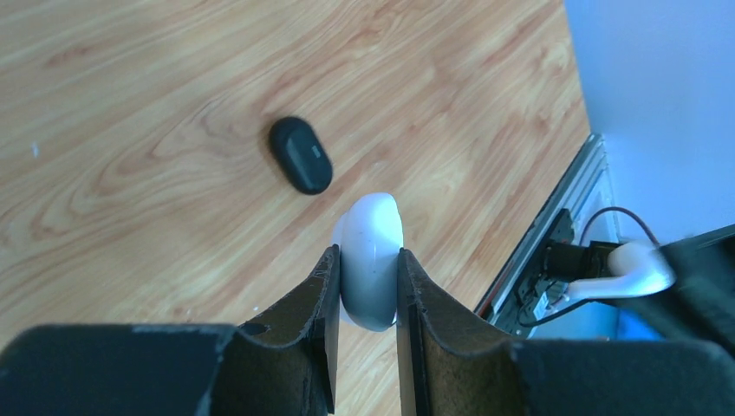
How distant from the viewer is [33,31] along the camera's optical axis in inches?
8.01

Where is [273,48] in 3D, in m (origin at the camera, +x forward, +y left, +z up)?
(0.293, 0.079, 0.128)

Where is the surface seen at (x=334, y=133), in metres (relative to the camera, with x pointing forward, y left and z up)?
(0.337, 0.035, 0.070)

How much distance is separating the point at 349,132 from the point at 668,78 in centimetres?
58.4

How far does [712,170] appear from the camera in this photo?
0.659 metres

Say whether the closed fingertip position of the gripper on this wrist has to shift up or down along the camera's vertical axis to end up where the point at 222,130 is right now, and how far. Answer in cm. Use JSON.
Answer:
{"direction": "up", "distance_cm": 7.7}

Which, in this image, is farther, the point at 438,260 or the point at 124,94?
the point at 438,260

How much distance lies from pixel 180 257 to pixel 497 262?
0.416 meters

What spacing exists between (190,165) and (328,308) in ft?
0.701

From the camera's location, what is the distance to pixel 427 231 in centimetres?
43.0

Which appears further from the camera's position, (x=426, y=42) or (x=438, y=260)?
(x=438, y=260)

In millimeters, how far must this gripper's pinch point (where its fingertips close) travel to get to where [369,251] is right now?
17

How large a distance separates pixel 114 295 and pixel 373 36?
0.300 metres

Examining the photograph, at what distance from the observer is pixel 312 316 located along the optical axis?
84mm

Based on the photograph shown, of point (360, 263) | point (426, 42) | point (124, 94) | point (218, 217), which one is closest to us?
point (360, 263)

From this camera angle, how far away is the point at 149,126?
243 millimetres

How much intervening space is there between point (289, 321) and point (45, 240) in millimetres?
218

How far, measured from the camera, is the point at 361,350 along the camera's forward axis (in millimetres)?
380

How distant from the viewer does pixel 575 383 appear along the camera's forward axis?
31mm

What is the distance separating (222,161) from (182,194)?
0.120ft

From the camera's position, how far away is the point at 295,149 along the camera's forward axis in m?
0.289

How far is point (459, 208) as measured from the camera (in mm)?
466

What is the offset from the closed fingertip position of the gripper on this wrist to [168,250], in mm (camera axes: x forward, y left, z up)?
(107, 140, -10)

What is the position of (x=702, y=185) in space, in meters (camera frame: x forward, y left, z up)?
(0.687, -0.609, 0.049)

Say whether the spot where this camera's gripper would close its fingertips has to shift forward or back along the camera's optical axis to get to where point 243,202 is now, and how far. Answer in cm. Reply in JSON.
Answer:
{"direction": "forward", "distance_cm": 13.9}

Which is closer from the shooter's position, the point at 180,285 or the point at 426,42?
the point at 180,285

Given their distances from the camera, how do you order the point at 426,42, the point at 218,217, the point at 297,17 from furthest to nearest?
the point at 426,42 → the point at 297,17 → the point at 218,217
